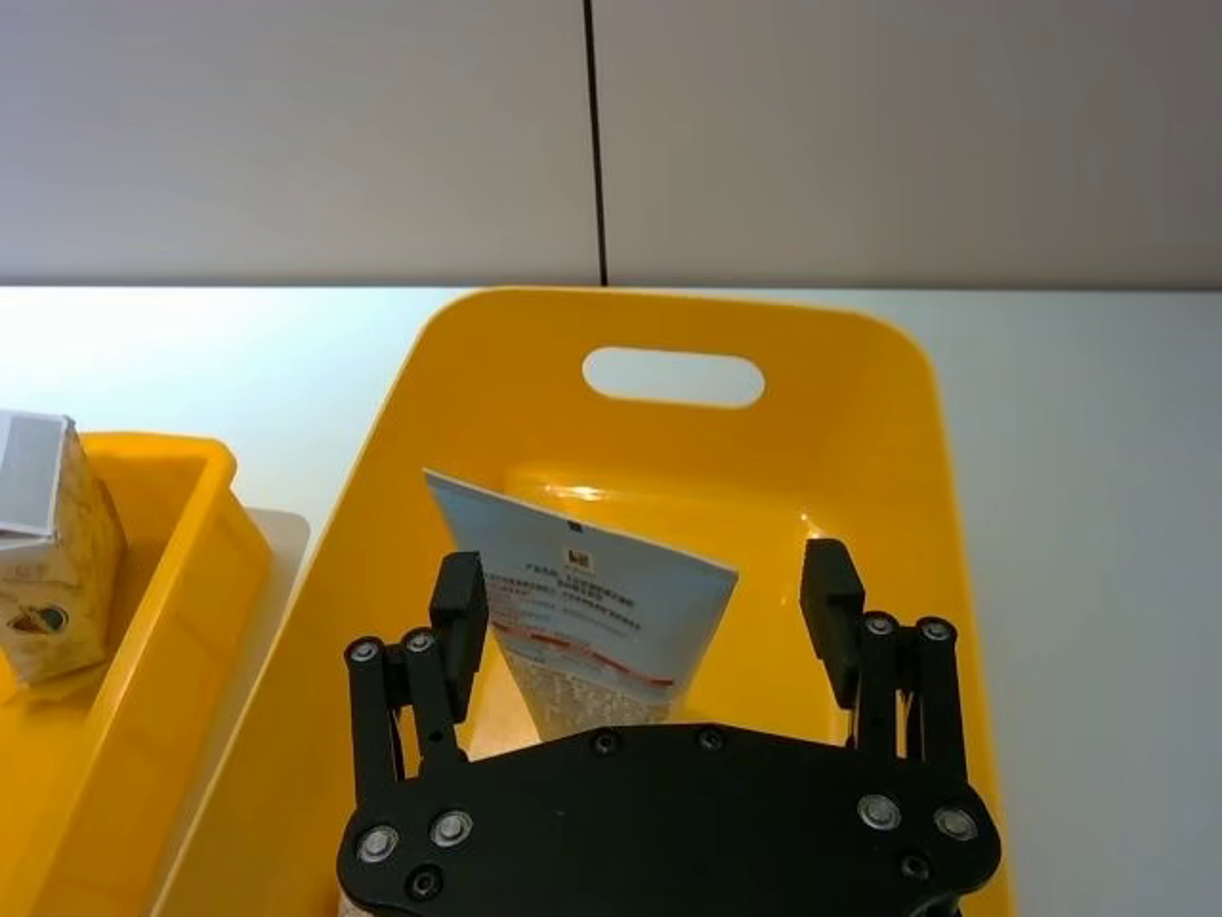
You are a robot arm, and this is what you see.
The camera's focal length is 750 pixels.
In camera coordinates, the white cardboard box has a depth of 27.8 cm.
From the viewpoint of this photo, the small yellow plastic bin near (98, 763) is 25.4 cm away.
